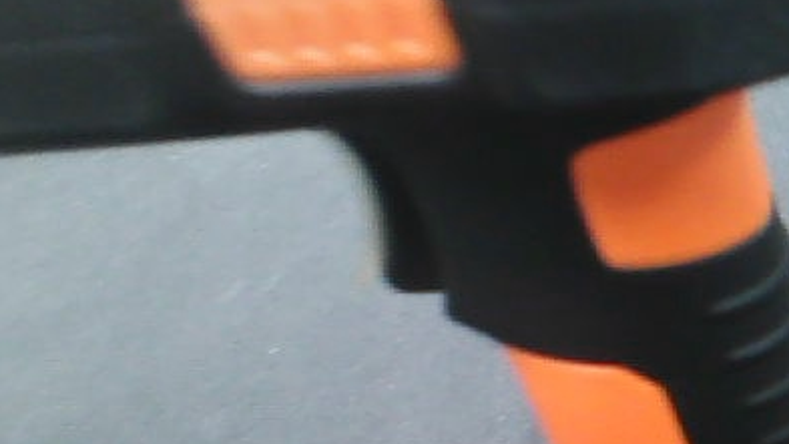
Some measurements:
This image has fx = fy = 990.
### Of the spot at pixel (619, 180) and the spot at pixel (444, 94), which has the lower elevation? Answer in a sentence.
Of the spot at pixel (619, 180) and the spot at pixel (444, 94), the spot at pixel (619, 180) is lower.

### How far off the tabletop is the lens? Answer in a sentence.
The camera is 7.2 in above the tabletop.

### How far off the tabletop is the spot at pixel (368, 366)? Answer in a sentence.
Measured up from the tabletop, the spot at pixel (368, 366) is at 0.0 in.

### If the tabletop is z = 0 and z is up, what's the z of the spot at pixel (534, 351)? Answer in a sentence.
Relative to the tabletop, the height of the spot at pixel (534, 351) is 3.9 in.

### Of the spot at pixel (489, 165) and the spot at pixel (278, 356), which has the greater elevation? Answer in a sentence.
The one that's higher is the spot at pixel (489, 165).

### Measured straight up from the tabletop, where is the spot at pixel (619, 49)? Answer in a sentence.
The spot at pixel (619, 49) is 5.7 in above the tabletop.

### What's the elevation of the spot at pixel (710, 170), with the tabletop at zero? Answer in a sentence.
The spot at pixel (710, 170) is 4.7 in above the tabletop.

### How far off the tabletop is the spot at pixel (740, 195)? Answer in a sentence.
Measured up from the tabletop, the spot at pixel (740, 195) is at 4.5 in.

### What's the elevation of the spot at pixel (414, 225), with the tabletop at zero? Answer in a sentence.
The spot at pixel (414, 225) is 4.7 in above the tabletop.

